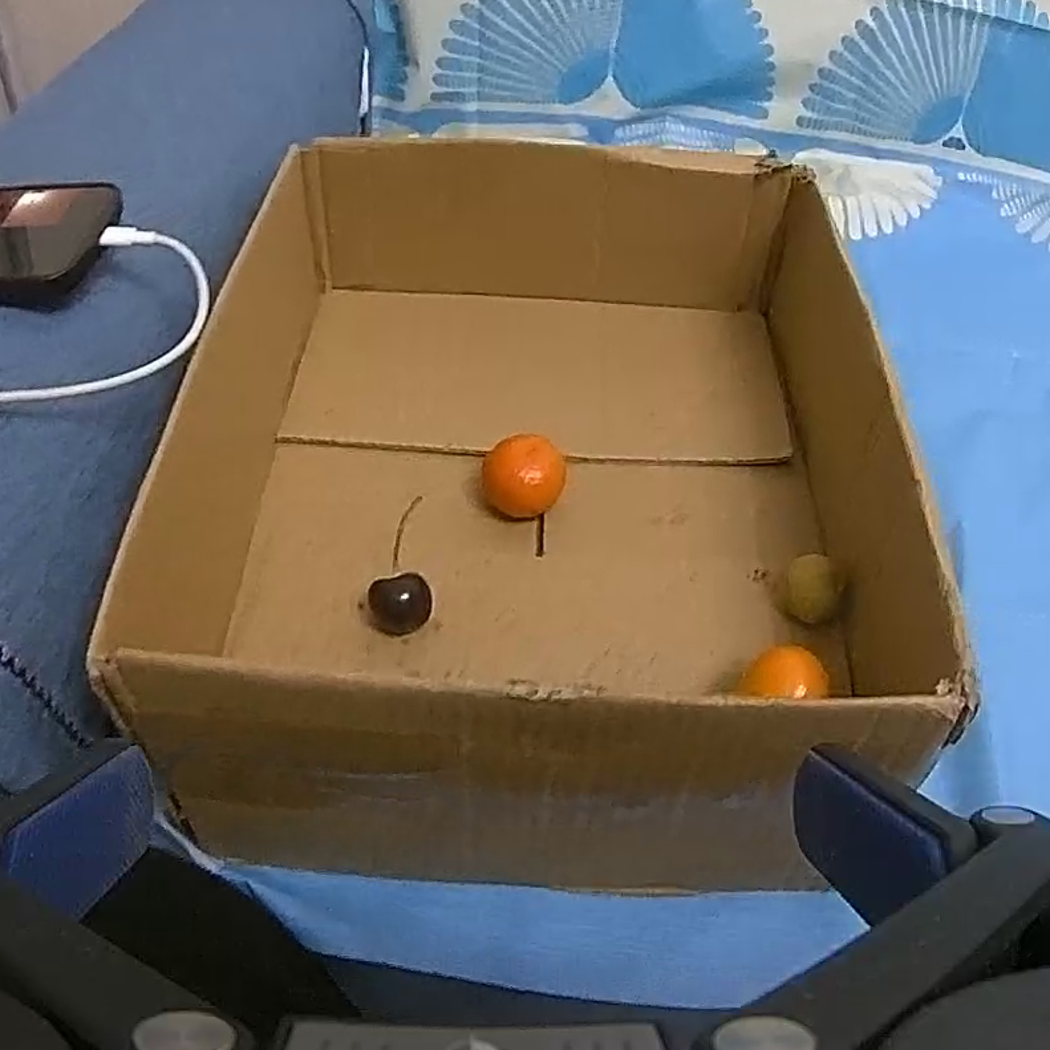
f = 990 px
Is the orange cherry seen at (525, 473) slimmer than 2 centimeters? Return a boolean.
false
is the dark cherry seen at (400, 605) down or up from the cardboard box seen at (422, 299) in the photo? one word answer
down
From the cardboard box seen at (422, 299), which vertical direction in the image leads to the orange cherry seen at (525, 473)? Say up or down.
down
